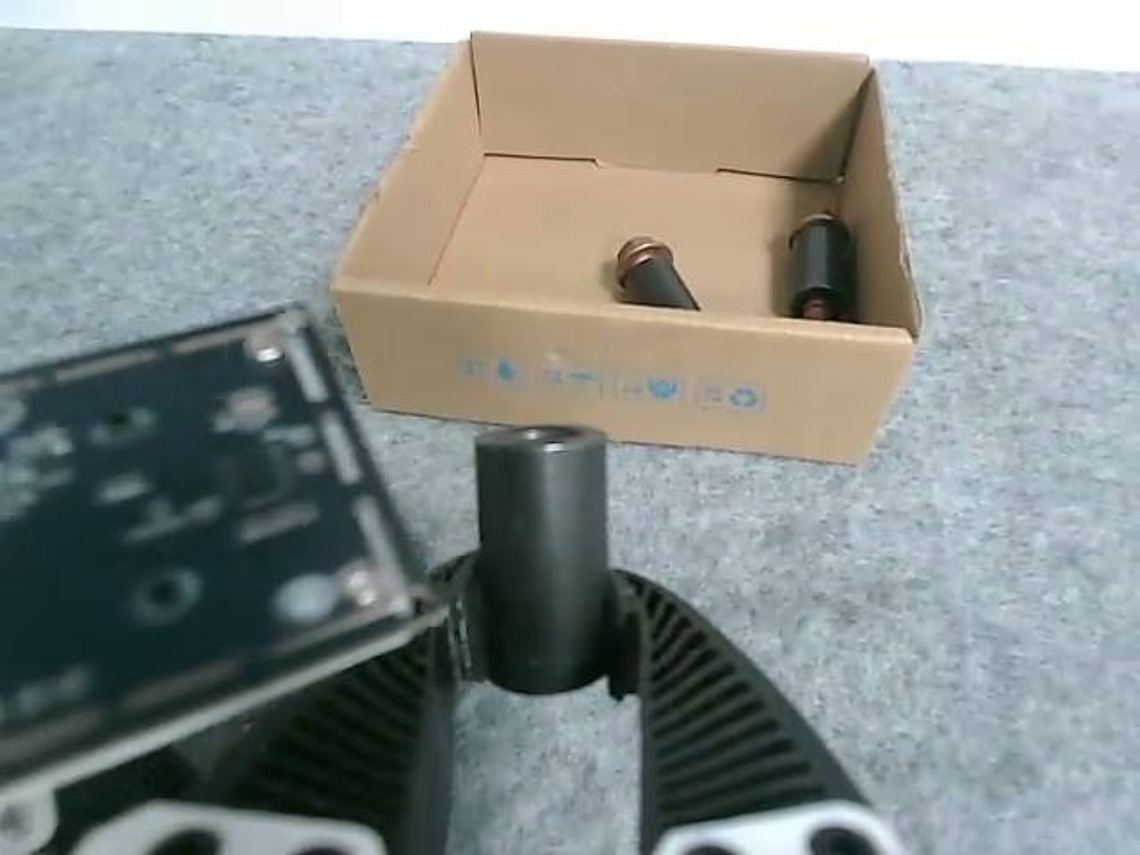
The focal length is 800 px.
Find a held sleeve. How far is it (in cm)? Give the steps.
Pixel: (540, 535)
Edges: (479, 560), (609, 561)
Size in pixels = sqrt((609 - 479)^2 + (561 - 560)^2) = 130 px
True size ≈ 1.9 cm
Depth = focal length * true size / size in pixels = 800 * 1.9 / 130 = 11.7 cm
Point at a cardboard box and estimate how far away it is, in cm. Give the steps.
Pixel: (626, 382)
Edges: (357, 226), (909, 263)
Size in pixels = sqrt((909 - 357)^2 + (263 - 226)^2) = 553 px
True size ≈ 15.5 cm
Depth = focal length * true size / size in pixels = 800 * 15.5 / 553 = 22.4 cm
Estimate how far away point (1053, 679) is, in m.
0.193
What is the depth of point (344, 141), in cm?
35.3
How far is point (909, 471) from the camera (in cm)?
23.3
